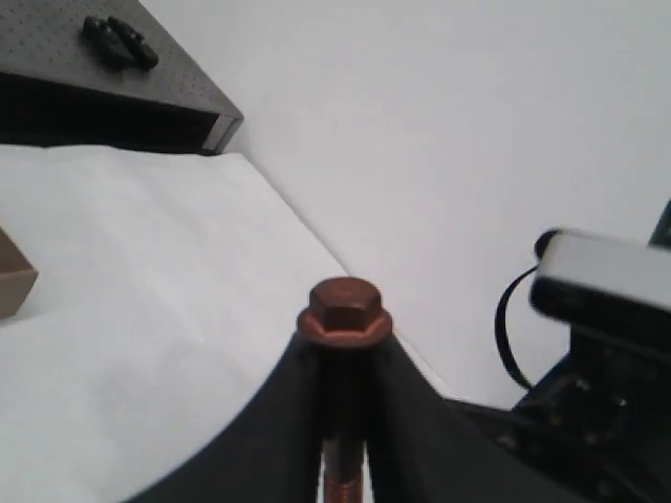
- the spot at <358, 391> minus the spot at <283, 439> depth: 2.9 cm
- Distance (the spot at <260, 318>, the spot at <488, 35>): 45.9 cm
- measured distance the spot at <358, 391> to the spot at <521, 201>: 61.4 cm
- the spot at <261, 371> to the spot at <426, 29> straight line: 49.4 cm
